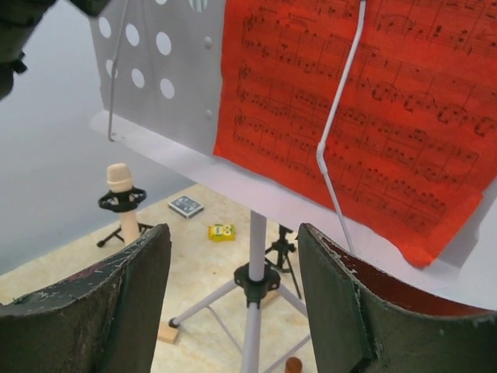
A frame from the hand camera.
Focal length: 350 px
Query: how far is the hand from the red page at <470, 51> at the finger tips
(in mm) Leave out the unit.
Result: 155
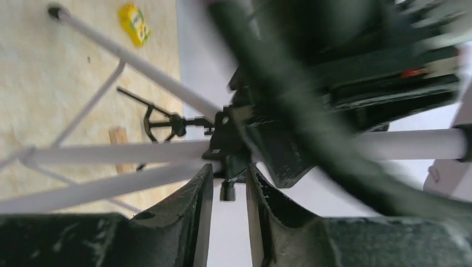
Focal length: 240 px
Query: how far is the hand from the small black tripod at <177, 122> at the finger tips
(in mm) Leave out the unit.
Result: 318
